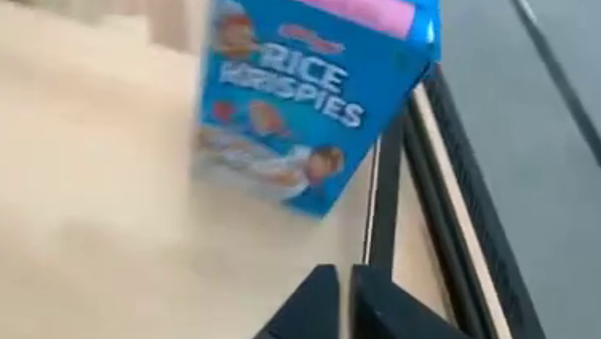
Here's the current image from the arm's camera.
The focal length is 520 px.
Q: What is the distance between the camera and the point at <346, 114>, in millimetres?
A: Depth: 191 mm.
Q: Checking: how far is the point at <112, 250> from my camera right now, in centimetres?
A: Depth: 23.1 cm.
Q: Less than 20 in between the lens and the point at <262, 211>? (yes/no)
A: Yes
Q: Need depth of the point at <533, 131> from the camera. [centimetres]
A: It's about 192.1 cm away.
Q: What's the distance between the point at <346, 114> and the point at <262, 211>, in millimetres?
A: About 89 mm apart.
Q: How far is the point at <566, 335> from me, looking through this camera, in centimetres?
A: I'd estimate 144.1 cm.
